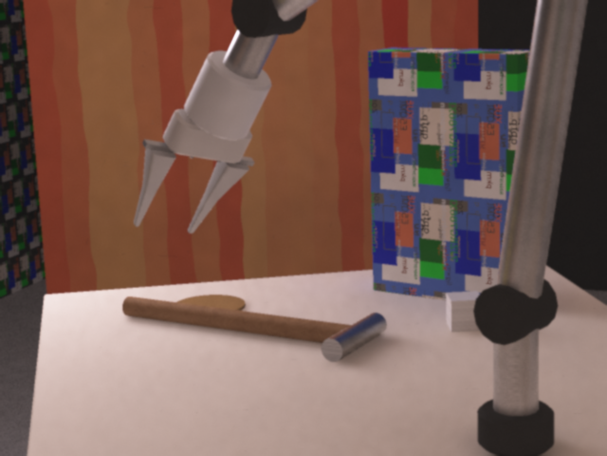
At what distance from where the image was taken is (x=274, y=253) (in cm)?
206.6

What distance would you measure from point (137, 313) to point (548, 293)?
62.3cm

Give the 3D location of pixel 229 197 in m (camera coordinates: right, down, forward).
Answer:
(-0.119, -0.049, 2.033)

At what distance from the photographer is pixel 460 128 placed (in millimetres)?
1555

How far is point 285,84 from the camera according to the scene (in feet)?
6.598

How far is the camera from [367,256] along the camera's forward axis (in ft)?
6.868

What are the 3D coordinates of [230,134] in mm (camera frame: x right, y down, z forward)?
(-75, -96, 1305)

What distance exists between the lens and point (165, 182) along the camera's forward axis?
2011 millimetres

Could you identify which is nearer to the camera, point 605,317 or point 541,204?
point 541,204

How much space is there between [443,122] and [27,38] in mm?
712

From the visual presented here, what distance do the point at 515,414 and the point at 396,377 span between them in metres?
0.233

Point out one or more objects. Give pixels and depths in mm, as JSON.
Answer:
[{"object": "hammer", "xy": [264, 324], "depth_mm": 1481}]

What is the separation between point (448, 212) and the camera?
1.588 meters

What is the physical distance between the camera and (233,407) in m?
1.266

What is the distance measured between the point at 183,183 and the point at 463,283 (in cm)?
59.2

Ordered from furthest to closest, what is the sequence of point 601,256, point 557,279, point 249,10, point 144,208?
point 601,256
point 557,279
point 144,208
point 249,10

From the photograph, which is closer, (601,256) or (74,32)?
(74,32)

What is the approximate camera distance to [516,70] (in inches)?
58.97
